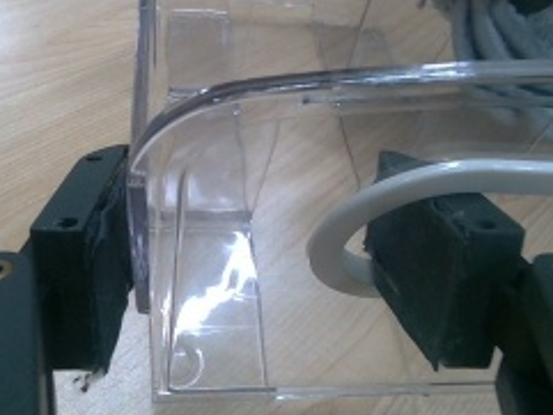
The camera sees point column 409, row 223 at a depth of 9.6 centimetres.
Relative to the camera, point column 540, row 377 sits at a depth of 7.4 centimetres.
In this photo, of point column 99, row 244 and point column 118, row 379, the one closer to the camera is point column 99, row 244.
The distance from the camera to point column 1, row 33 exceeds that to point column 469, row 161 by 17.6 centimetres.
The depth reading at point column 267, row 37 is 30.6 centimetres.
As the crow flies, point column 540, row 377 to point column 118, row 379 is 14.1 centimetres.
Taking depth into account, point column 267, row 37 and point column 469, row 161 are 24.0 centimetres apart.
